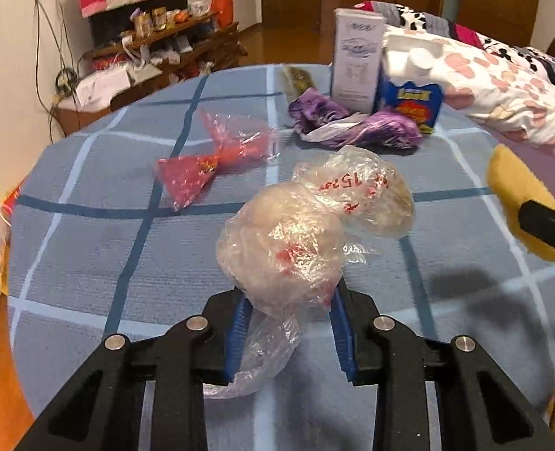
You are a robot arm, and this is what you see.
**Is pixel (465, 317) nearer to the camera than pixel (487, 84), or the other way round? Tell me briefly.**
Pixel (465, 317) is nearer the lens.

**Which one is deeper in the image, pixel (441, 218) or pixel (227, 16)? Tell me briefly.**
Farther: pixel (227, 16)

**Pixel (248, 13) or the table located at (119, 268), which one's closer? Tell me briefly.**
That would be the table located at (119, 268).

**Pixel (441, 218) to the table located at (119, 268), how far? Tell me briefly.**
It comes to 10.5 inches.

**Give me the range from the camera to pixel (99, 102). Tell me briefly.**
Somewhere near 34.5 inches.

